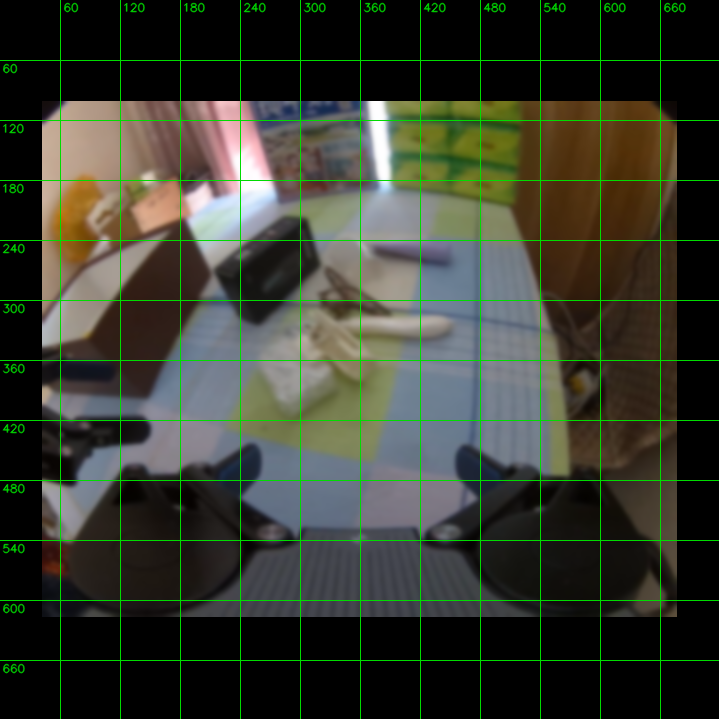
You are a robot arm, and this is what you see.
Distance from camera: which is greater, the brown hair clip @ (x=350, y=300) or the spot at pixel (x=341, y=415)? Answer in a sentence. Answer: Depth comparison of the brown hair clip @ (x=350, y=300) and the spot at pixel (x=341, y=415): the farther is the brown hair clip @ (x=350, y=300).
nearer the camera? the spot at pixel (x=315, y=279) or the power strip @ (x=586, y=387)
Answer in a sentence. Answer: In the depth comparison of the spot at pixel (x=315, y=279) and the power strip @ (x=586, y=387), the closer one is the spot at pixel (x=315, y=279).
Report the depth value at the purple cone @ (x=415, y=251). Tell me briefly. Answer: The purple cone @ (x=415, y=251) is at a depth of 360 mm.
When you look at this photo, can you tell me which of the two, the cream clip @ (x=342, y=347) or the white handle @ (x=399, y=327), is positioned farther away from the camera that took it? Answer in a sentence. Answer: From the camera's viewpoint, the farther of the cream clip @ (x=342, y=347) and the white handle @ (x=399, y=327) is the white handle.
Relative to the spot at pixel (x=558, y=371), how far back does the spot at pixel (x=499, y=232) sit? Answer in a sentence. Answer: Seen from the camera, the spot at pixel (x=499, y=232) lies further off than the spot at pixel (x=558, y=371) by about 148 mm.
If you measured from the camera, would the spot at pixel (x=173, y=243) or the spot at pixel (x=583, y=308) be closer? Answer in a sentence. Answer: In this photo, of the spot at pixel (x=173, y=243) and the spot at pixel (x=583, y=308), the one closer to the camera is the spot at pixel (x=173, y=243).
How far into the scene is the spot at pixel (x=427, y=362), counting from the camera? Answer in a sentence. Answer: Looking through the camera, the spot at pixel (x=427, y=362) is about 280 mm away.
